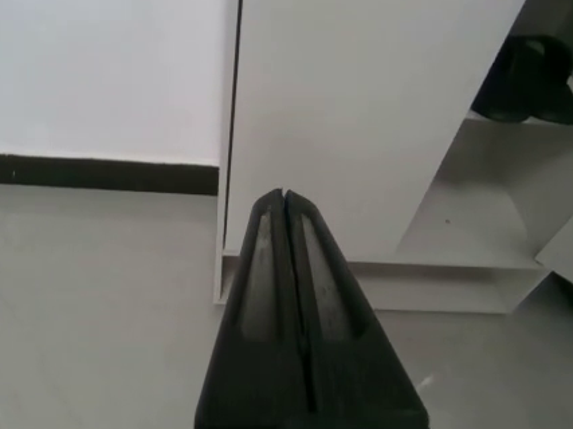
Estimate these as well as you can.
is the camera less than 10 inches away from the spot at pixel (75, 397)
No
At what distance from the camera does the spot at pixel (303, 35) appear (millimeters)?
Roughly 435 millimeters from the viewpoint.
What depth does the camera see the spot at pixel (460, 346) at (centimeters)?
Somewhere near 79.6 centimeters.
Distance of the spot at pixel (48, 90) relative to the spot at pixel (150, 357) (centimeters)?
Best guess: 49.9 centimeters.
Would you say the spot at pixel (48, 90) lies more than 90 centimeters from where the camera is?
No
